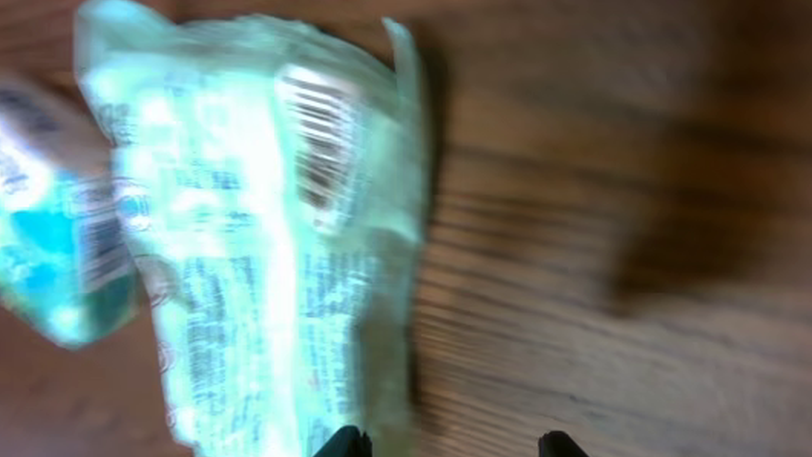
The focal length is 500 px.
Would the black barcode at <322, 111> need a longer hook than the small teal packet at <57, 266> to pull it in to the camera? No
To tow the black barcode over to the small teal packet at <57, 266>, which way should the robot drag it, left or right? Left
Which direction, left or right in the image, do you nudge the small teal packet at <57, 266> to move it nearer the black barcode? Right
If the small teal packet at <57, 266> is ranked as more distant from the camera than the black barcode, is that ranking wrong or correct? Correct
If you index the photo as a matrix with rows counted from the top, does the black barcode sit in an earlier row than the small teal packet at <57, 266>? Yes
